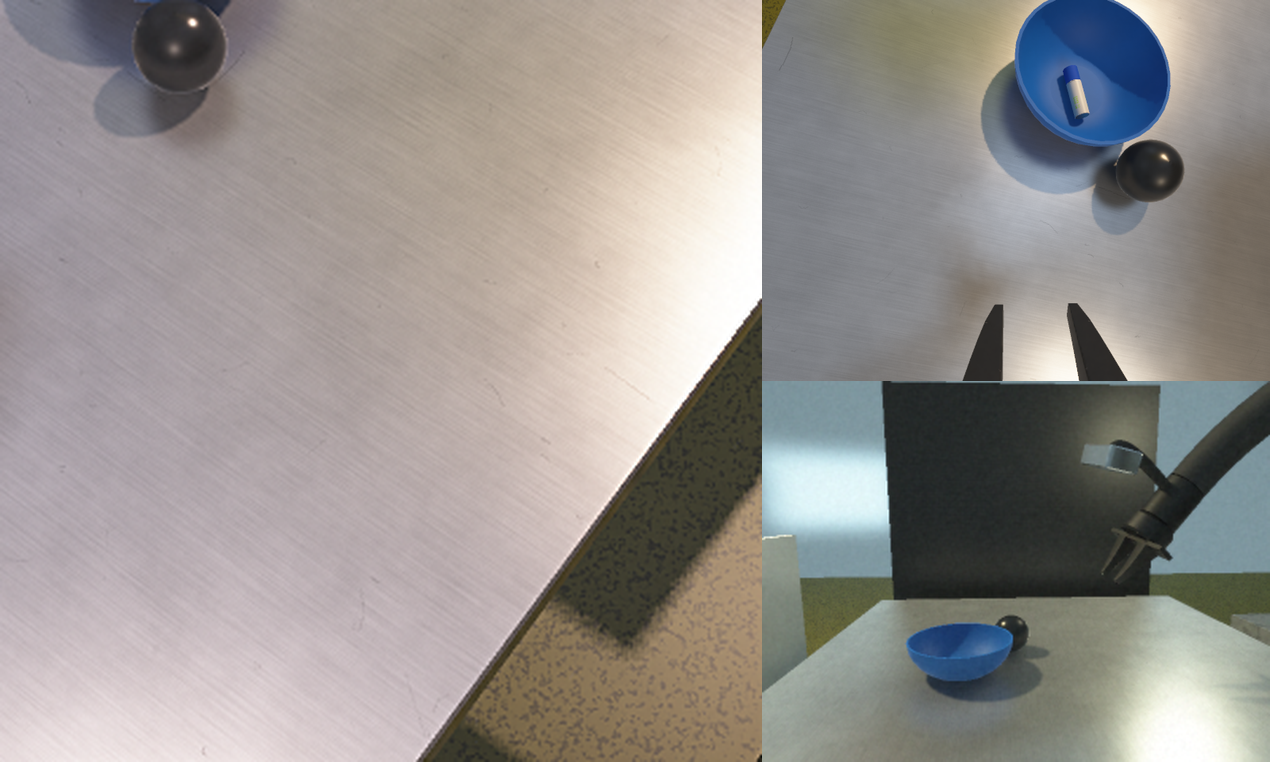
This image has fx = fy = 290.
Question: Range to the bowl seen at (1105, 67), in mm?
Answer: Around 302 mm.

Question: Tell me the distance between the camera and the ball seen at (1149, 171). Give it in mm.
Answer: Around 239 mm.

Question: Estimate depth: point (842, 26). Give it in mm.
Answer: Around 267 mm.

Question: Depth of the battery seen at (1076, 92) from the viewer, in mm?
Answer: Around 278 mm.

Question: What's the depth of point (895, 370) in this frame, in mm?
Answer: Around 227 mm.

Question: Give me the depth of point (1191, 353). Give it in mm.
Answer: Around 272 mm.

